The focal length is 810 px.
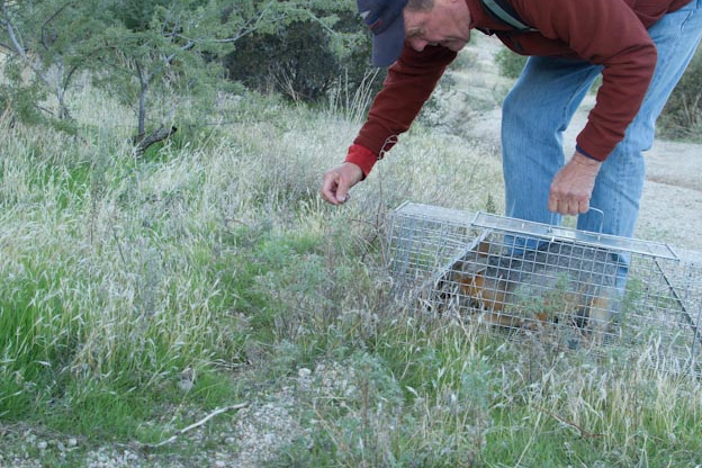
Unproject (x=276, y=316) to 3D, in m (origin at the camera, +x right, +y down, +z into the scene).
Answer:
(-0.28, 0.30, 3.00)

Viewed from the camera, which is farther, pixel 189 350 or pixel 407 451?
pixel 189 350

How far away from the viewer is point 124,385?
103 inches

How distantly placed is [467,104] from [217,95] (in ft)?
16.0

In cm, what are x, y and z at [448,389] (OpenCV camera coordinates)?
(31, 49, 258)

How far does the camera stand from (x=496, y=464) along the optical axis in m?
2.35

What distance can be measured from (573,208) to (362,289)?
857 mm

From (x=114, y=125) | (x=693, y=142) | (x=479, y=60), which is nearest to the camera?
(x=114, y=125)

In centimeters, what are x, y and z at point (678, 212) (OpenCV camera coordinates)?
(260, -17, 644)

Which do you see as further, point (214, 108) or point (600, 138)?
point (214, 108)

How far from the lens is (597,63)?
254 cm

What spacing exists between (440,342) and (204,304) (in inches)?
34.2

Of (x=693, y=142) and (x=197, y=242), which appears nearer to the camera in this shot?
(x=197, y=242)

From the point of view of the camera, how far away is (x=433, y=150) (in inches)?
265

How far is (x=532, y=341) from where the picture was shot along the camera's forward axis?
2819 millimetres

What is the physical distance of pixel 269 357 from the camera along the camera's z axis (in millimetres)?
2910

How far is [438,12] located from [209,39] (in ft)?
10.5

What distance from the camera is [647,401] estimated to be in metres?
2.57

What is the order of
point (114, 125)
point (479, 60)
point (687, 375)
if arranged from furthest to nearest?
point (479, 60) > point (114, 125) > point (687, 375)

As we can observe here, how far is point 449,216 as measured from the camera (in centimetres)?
336

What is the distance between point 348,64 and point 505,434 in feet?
20.9

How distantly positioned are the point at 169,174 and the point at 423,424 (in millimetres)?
2616

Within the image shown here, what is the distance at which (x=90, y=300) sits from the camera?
2744mm
